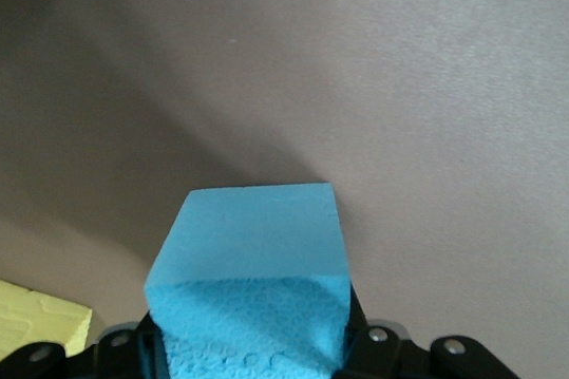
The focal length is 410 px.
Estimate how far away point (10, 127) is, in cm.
16.2
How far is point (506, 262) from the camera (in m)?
0.178
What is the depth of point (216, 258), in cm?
12.1
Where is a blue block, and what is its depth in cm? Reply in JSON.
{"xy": [248, 284], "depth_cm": 11.1}
